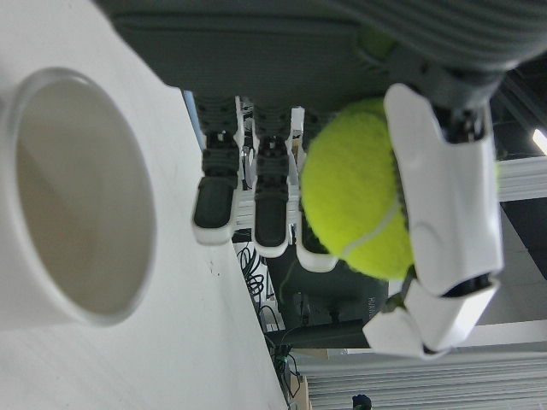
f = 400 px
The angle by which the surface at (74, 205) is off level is 89 deg.
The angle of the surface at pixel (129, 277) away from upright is 1 deg.
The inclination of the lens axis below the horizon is 7 deg.
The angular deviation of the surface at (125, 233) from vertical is 6 deg.
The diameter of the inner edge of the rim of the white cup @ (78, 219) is 0.085 m.
